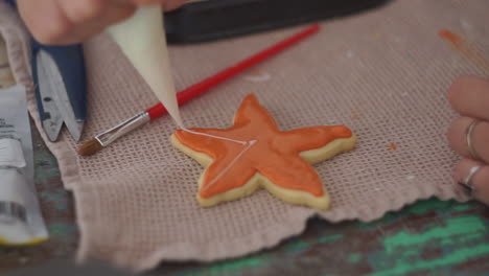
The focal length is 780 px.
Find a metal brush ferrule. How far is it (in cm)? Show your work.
Location: (123, 129)
Opposite edges: (98, 141), (148, 115)
Size in pixels = √((148 - 98)² + (141 - 115)²) = 56 px
Actual size ≈ 3.2 cm
Depth = focal length · actual size / size in pixels = 780 · 3.2 / 56 = 44.6 cm
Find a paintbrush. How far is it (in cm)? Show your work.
Location: (189, 93)
Opposite edges: (78, 152), (319, 26)
Size in pixels = √((319 - 78)² + (152 - 26)²) = 272 px
Actual size ≈ 15.8 cm
Depth = focal length · actual size / size in pixels = 780 · 15.8 / 272 = 45.3 cm
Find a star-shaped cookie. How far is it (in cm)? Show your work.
Location: (261, 157)
Opposite edges: (173, 144), (351, 148)
Size in pixels = √((351 - 173)² + (148 - 144)²) = 178 px
Actual size ≈ 9.4 cm
Depth = focal length · actual size / size in pixels = 780 · 9.4 / 178 = 41.2 cm
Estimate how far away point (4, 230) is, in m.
0.384
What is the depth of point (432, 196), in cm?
41.0
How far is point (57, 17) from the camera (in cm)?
37.6
